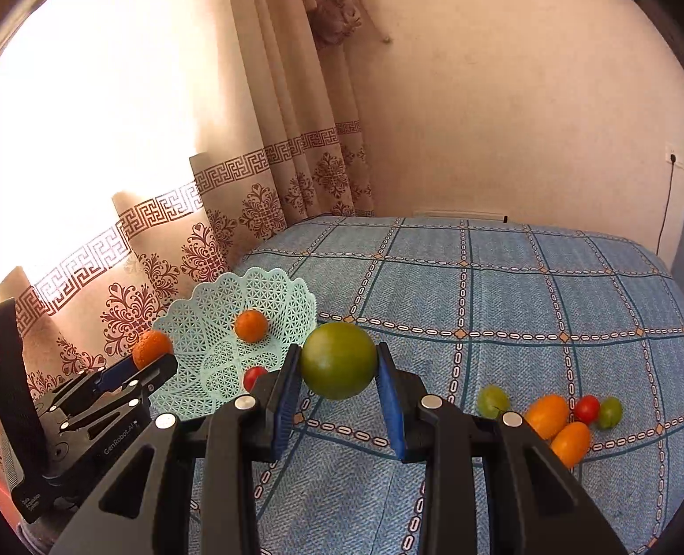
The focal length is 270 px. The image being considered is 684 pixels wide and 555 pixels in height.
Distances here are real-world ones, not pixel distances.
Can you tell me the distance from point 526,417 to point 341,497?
0.156 meters

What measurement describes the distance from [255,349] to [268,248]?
0.779ft

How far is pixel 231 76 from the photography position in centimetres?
40.2

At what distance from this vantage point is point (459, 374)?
22.5 centimetres

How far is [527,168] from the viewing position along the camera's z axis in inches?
31.57

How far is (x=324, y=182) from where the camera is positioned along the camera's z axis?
0.772m

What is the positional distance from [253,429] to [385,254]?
35.6 centimetres

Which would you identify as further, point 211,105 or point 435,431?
point 211,105

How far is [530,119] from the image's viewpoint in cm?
68.7

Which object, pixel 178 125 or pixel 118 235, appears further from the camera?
pixel 178 125

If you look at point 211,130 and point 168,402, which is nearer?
point 168,402

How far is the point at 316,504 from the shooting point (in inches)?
5.88

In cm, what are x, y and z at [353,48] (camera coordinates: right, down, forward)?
(4.9, -89.1, 77.6)

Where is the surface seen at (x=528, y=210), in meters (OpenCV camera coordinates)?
(0.754, -0.275, 0.890)

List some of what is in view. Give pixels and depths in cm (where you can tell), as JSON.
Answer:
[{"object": "blue bedspread", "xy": [517, 300], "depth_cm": 27.5}, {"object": "green fruit", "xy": [339, 367], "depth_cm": 9.9}, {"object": "small red fruit", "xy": [254, 375]}]

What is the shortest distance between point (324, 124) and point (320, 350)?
0.737 meters

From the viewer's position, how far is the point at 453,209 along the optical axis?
103.6cm

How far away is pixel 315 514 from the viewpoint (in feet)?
0.468
